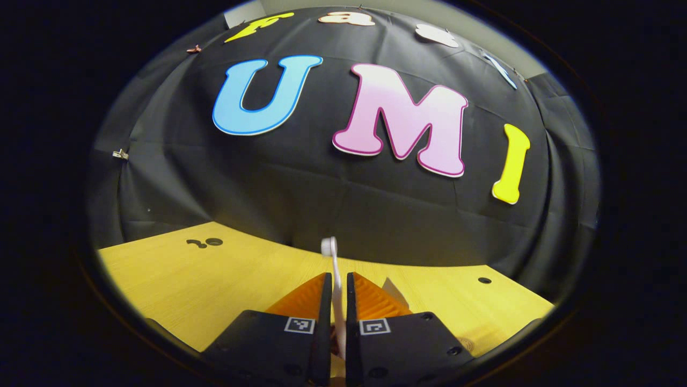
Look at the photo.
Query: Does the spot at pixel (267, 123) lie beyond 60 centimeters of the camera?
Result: No.
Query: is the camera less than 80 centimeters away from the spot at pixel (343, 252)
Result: Yes.
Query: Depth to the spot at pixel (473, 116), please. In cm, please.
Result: 34.3 centimeters.
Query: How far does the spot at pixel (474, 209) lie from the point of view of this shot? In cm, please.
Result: 39.4 centimeters.
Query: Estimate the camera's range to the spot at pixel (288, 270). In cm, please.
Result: 34.3 centimeters.
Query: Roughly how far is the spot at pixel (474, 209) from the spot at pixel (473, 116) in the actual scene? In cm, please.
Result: 32.0 centimeters.
